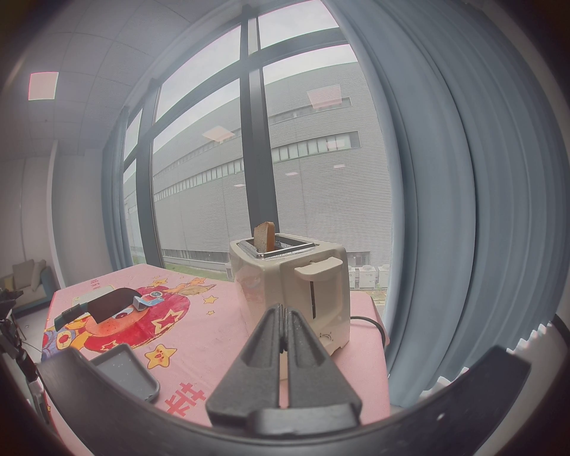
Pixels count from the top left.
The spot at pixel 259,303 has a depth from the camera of 14.7cm.
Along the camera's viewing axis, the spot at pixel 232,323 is 26.5cm out.
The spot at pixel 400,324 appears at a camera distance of 42.2cm.
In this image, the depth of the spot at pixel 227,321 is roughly 27.2cm.
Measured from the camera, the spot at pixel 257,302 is 15.0cm away.
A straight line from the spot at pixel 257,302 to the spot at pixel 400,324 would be 59.8cm long.
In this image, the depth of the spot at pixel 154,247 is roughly 134.3cm.
